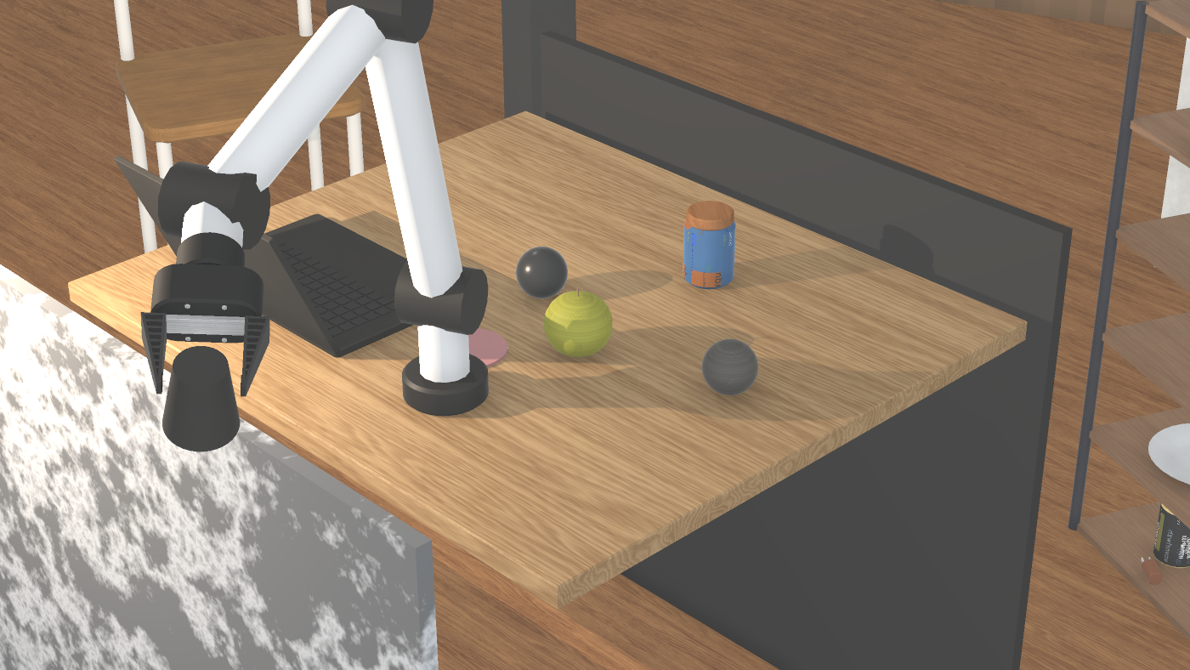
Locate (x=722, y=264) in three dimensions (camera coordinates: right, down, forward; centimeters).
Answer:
(16.3, -9.1, 268.6)

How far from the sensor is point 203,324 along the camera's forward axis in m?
1.970

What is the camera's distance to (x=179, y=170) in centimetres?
207.2

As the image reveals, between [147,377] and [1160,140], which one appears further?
[1160,140]

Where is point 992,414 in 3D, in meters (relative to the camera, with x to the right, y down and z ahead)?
(0.530, 0.106, 2.788)

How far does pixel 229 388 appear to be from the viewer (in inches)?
74.72

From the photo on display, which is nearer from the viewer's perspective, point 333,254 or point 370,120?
point 333,254

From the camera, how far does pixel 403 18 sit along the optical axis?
2.087 m

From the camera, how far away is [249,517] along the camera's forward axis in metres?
2.173

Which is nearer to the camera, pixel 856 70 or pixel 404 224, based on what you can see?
pixel 404 224

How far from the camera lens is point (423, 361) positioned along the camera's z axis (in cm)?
243.2

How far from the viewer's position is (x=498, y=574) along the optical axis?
11.605ft

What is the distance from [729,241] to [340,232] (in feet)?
1.766

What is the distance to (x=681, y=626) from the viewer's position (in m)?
3.410

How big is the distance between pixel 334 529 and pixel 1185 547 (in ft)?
6.281

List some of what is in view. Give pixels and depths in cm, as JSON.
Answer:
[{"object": "jar", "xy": [709, 245], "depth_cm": 266.8}]

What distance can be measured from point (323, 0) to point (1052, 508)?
3038mm

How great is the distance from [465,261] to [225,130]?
4.709ft
